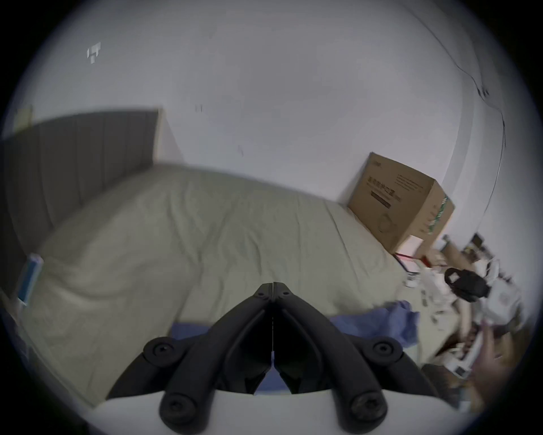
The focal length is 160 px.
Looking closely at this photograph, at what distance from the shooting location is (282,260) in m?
0.45

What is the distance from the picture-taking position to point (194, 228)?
17.48 inches

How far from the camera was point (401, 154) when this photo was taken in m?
1.04

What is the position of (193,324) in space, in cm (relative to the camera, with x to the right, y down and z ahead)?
(-14.1, 19.1, 22.5)

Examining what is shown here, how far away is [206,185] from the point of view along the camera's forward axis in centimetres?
72.2

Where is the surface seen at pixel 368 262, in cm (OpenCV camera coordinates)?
(41.4, 18.8, 59.4)

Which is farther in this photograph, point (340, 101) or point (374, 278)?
point (340, 101)

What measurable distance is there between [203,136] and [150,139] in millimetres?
342

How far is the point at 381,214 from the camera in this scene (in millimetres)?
889

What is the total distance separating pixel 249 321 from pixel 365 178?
131.3 centimetres

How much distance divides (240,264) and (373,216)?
96.4 centimetres

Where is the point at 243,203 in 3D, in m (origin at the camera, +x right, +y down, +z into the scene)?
(-0.121, -0.065, 0.682)

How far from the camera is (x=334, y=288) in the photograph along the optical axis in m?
0.41

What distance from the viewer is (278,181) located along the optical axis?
1091 mm

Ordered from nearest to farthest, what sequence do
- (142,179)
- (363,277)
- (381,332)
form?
(381,332)
(363,277)
(142,179)

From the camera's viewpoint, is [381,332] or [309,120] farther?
[309,120]

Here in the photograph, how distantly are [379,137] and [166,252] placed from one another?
57.60 inches

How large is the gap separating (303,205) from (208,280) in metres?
0.68

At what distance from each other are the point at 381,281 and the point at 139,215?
0.90 meters

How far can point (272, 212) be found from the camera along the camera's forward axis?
2.268 ft

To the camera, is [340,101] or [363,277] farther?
[340,101]

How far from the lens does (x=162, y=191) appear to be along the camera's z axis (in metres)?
0.55

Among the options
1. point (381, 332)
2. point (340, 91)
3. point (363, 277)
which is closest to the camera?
point (381, 332)
